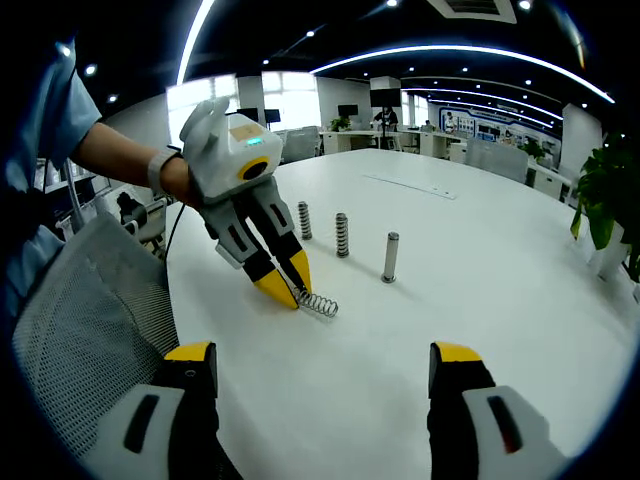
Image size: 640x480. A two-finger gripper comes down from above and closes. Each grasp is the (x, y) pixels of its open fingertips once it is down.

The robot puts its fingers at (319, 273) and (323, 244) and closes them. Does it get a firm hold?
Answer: No

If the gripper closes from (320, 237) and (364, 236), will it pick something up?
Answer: Yes

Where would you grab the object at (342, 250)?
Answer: [[323, 235], [361, 237]]

